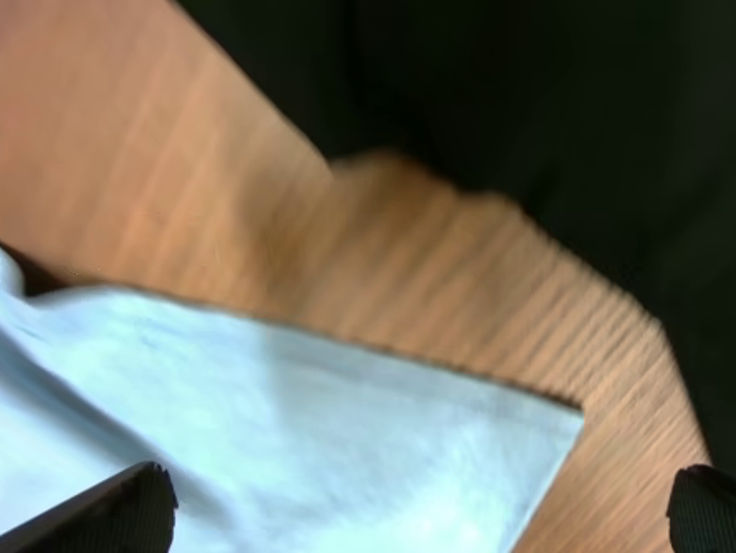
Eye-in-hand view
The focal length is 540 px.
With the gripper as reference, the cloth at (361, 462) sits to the left.
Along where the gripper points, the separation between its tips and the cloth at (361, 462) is 7.8 centimeters.
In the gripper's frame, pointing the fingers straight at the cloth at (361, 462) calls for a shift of 2.1 centimeters left and 6.3 centimeters down.
